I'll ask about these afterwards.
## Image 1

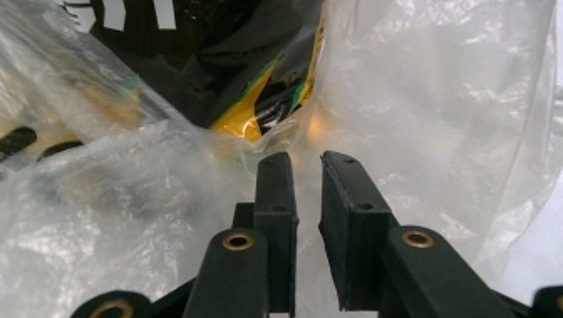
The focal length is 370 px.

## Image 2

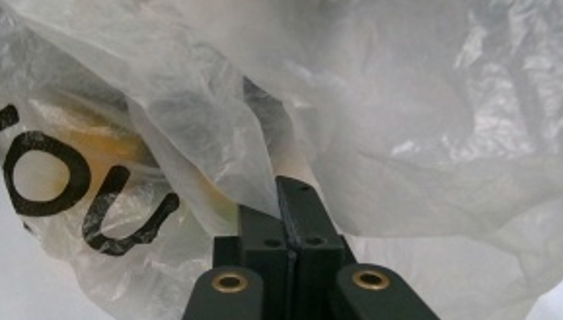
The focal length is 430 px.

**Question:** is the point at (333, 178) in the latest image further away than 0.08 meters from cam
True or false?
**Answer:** true

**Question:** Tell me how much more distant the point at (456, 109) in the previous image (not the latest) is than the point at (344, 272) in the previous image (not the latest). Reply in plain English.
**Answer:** My estimate is 0.121 meters.

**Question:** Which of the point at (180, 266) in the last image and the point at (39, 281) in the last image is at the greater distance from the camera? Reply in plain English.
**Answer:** The point at (39, 281) in the last image sits farther back.

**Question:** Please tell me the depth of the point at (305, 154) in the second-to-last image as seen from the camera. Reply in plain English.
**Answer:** Around 0.180 meters.

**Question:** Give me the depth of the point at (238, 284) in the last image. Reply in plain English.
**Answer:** Roughly 0.071 meters.

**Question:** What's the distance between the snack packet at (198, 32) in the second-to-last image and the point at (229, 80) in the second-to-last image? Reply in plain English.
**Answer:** Just about 0.020 meters.

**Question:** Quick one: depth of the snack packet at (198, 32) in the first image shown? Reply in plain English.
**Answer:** 0.101 meters from the camera.

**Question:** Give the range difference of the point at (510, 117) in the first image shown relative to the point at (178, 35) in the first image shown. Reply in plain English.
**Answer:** Roughly 0.094 meters.

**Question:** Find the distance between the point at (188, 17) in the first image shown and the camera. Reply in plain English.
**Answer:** Maybe 0.097 meters.

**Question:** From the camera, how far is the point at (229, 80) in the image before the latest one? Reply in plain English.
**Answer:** I'd estimate 0.116 meters.

